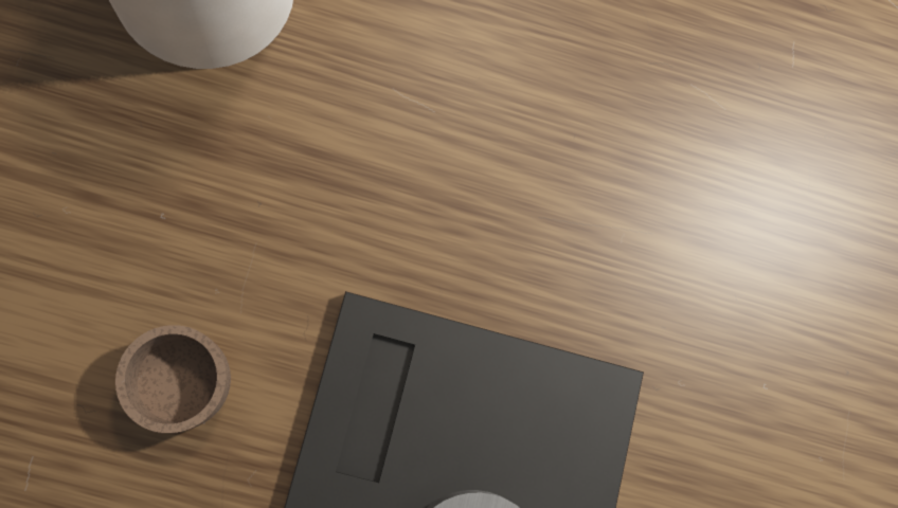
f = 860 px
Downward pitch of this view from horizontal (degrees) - 77°
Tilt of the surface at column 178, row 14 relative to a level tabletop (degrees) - 90°
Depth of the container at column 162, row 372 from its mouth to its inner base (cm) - 2 centimetres
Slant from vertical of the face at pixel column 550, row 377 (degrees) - 90°
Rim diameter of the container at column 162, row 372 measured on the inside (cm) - 3 centimetres
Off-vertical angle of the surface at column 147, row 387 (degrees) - 90°
